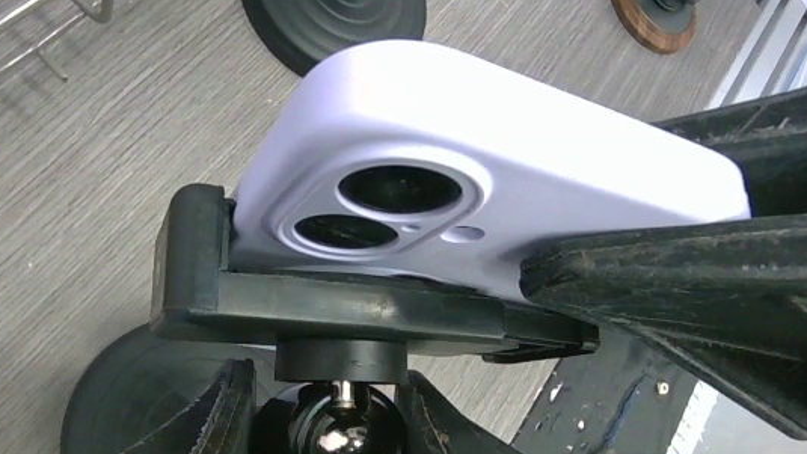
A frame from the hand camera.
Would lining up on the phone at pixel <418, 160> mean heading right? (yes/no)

Yes.

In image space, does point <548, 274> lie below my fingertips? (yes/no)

No.

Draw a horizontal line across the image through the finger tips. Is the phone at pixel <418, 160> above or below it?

Above.

